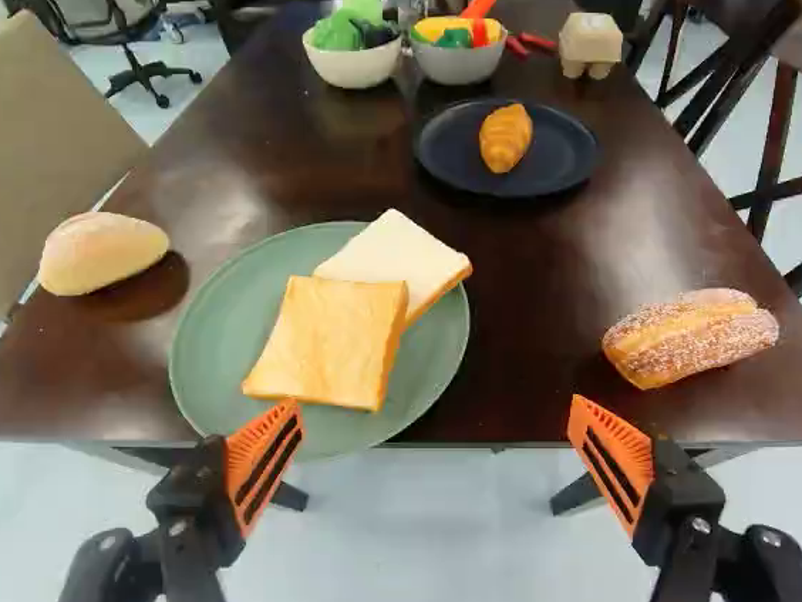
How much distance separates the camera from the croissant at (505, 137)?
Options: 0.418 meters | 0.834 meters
0.418 meters
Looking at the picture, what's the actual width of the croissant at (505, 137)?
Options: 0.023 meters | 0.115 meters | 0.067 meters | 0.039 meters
0.067 meters
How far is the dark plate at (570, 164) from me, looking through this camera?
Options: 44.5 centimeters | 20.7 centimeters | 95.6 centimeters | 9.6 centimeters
44.5 centimeters
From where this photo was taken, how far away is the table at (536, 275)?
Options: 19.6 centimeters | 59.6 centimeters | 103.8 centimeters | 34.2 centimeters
34.2 centimeters
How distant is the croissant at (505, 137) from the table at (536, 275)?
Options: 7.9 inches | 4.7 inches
7.9 inches
